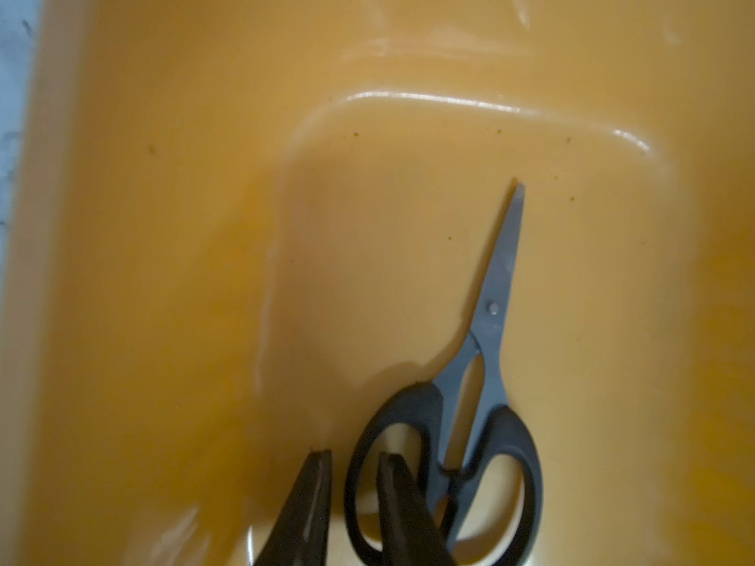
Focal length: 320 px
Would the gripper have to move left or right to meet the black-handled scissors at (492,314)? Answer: right
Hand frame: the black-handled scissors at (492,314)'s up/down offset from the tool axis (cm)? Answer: 3.6 cm up
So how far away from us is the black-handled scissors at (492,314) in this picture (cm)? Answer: 10.0 cm
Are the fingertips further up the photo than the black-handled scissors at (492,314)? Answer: no
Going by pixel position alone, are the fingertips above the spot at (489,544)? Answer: yes
